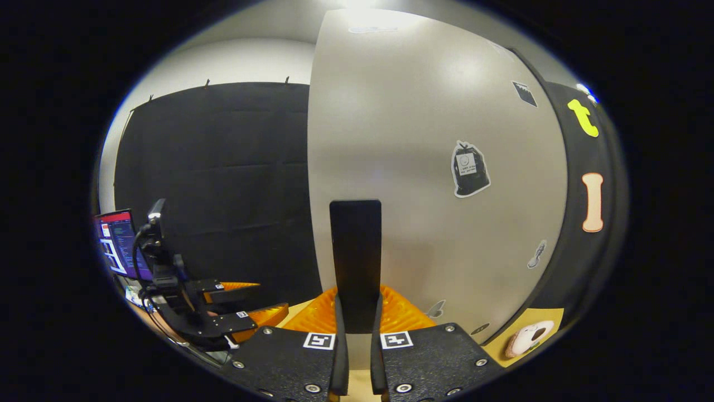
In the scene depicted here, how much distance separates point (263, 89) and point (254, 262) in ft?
2.211

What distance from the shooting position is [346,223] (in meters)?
0.109

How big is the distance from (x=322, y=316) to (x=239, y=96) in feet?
2.230

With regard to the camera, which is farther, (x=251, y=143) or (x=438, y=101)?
(x=251, y=143)

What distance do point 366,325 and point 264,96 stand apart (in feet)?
2.284

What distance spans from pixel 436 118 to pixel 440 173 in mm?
52

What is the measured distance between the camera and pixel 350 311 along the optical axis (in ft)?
0.391

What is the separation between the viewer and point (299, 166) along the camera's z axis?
1.854ft

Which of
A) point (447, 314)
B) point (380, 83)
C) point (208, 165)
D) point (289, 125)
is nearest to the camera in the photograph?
point (380, 83)

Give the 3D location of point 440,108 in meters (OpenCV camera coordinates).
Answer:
(0.069, -0.092, 0.116)

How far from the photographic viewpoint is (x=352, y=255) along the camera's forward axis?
0.362 ft

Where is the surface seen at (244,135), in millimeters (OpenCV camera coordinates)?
(-355, -244, 432)

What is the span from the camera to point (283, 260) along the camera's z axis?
554mm

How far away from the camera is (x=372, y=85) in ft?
0.375

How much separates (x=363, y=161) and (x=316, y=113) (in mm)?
58

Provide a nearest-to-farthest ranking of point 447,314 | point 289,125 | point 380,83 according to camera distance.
point 380,83 → point 447,314 → point 289,125

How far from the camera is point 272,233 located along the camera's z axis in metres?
0.528

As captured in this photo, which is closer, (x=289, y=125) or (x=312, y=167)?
(x=312, y=167)

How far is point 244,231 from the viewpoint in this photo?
18.53 inches

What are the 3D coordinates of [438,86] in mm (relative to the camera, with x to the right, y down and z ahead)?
(73, -121, 114)

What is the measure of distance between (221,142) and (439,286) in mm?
634

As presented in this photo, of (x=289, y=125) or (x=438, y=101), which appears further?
(x=289, y=125)

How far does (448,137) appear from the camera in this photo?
11.9 centimetres
